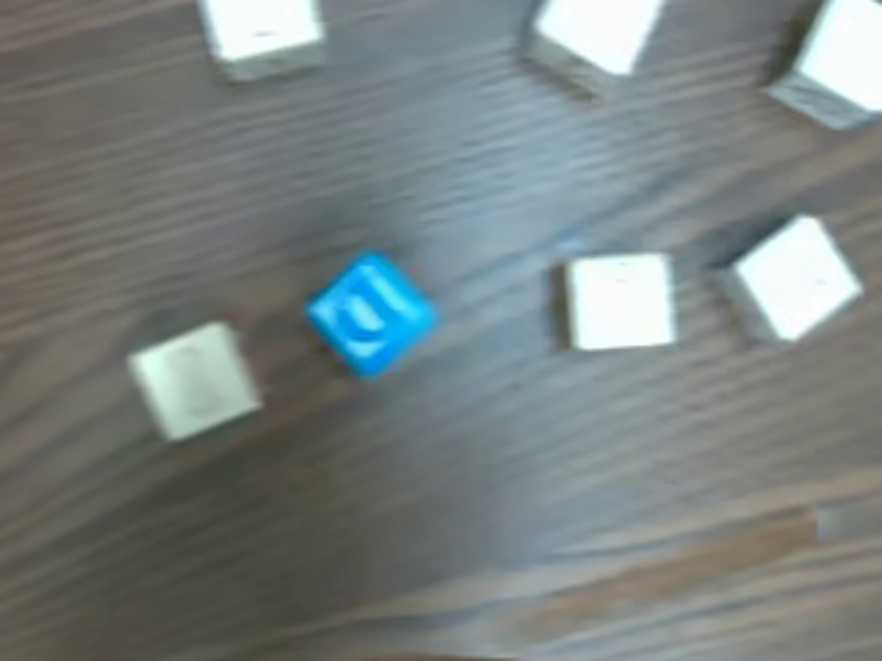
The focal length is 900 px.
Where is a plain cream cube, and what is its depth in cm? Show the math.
Position in the image: (194, 380)
Opposite edges: (143, 403), (245, 360)
Apparent span = √((245 - 143)² + (403 - 360)²) = 111 px
Real span ≈ 3.5 cm
Depth = focal length × real span / apparent span = 900 × 3.5 / 111 = 28.4 cm
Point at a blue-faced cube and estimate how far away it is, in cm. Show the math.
Position in the image: (366, 313)
Opposite edges: (333, 350), (411, 279)
Apparent span = √((411 - 333)² + (350 - 279)²) = 105 px
Real span ≈ 3.3 cm
Depth = focal length × real span / apparent span = 900 × 3.3 / 105 = 28.3 cm
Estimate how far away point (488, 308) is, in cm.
31.4
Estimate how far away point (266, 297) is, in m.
0.307
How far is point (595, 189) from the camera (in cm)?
31.0
